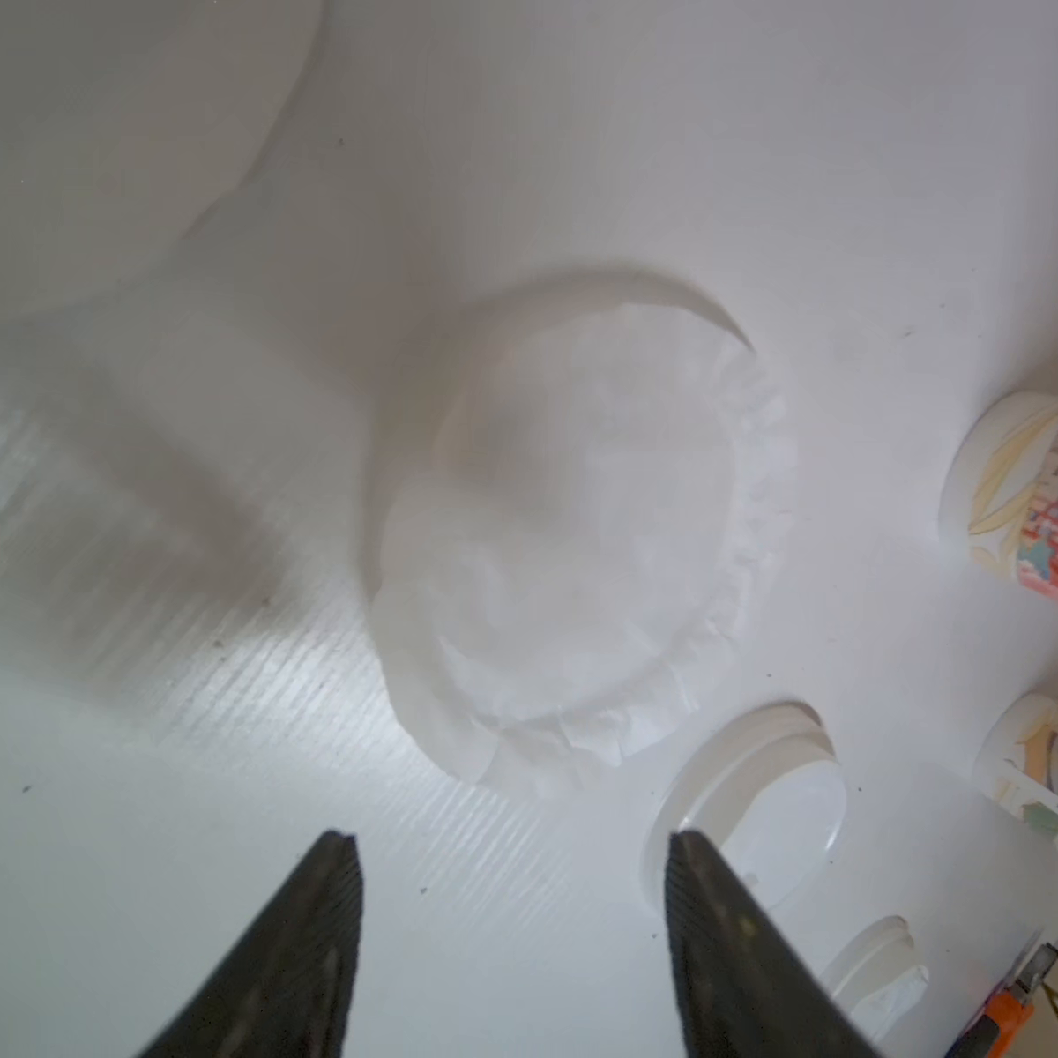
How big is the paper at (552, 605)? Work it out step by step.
True span ≈ 12.2 cm
Edges: (477, 782), (679, 308)
Span in pixels = √((679 - 477)² + (782 - 308)²) = 515 px
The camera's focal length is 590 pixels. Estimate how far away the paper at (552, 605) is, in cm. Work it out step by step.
Depth = focal length · true span / span in pixels = 590 · 12.2 / 515 = 14.0 cm
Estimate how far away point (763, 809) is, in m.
0.197
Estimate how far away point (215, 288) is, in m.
0.096
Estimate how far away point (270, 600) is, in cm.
11.8
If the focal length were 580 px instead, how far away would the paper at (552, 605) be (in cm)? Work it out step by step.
Depth = focal length · true span / span in pixels = 580 · 12.2 / 515 = 13.7 cm
